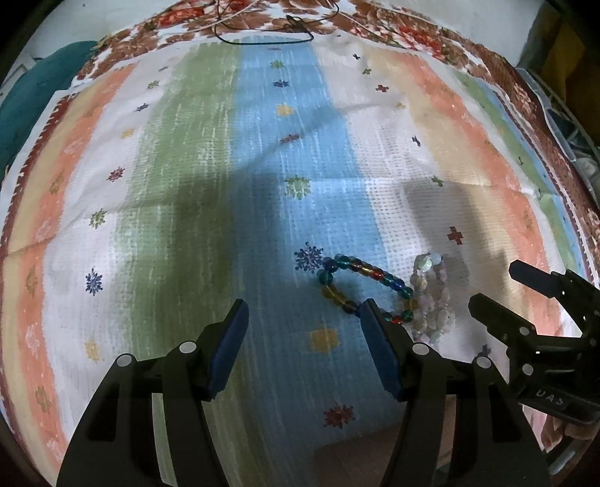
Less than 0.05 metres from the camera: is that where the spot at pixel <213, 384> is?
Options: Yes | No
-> No
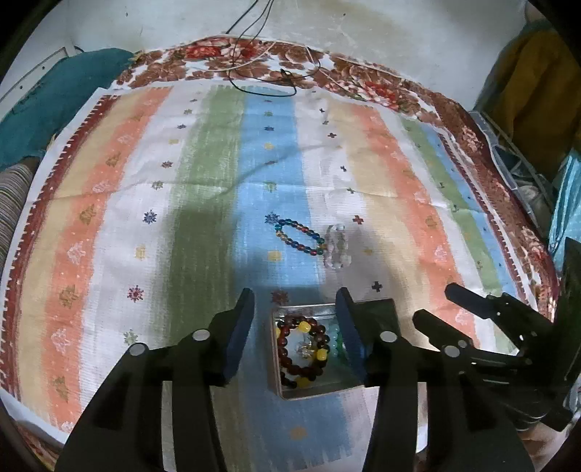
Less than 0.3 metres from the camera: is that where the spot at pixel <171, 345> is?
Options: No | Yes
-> Yes
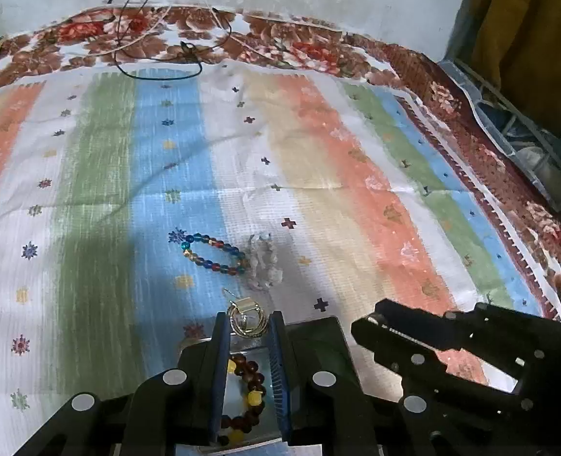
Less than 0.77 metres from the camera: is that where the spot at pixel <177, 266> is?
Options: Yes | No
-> Yes
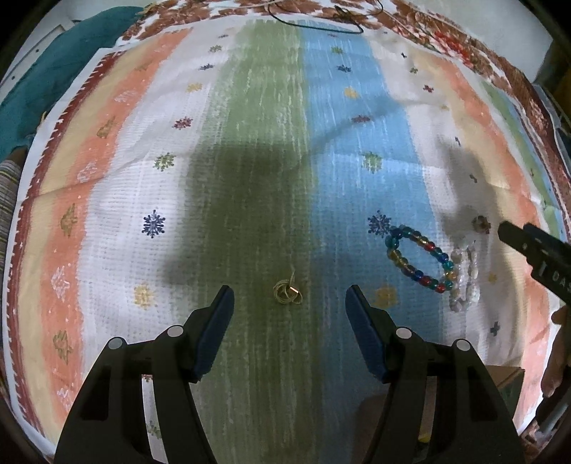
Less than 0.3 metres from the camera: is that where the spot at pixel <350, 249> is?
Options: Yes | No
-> Yes
